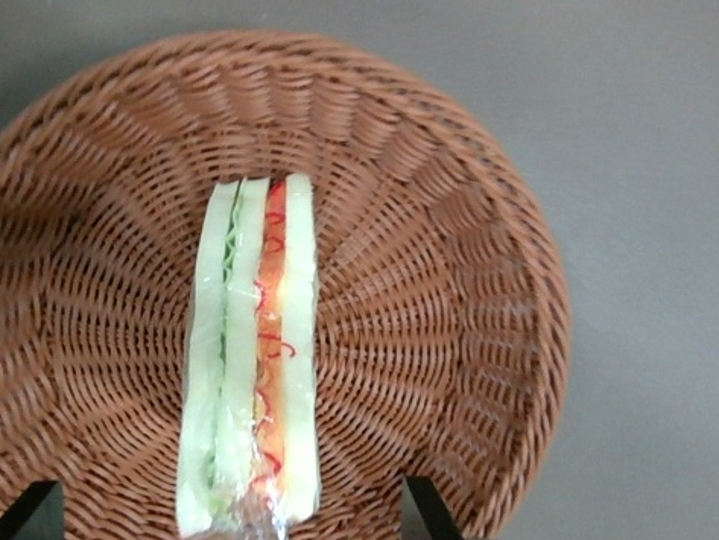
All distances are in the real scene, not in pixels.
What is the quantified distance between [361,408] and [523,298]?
10.3cm

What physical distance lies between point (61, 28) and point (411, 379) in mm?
253

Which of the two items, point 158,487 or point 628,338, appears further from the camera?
point 628,338

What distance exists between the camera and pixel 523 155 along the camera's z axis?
32.3 centimetres

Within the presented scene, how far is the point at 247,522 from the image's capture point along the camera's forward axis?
0.770 feet

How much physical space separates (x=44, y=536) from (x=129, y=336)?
0.588 ft

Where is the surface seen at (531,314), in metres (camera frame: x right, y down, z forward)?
(0.081, 0.021, 0.288)

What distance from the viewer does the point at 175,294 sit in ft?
0.975

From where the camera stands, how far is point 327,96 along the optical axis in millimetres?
266

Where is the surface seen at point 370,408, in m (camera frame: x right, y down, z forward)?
(0.005, 0.074, 0.320)

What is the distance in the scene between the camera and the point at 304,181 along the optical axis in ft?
0.905

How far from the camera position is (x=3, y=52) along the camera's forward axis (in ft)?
0.903

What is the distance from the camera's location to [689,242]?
0.346 m

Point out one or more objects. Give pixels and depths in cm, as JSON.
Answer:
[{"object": "basket", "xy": [38, 263], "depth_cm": 27.6}]

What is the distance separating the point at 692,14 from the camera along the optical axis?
321 millimetres

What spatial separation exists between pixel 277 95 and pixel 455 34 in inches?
4.08

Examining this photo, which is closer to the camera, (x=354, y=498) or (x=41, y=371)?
(x=41, y=371)

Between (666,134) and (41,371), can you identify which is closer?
(41,371)
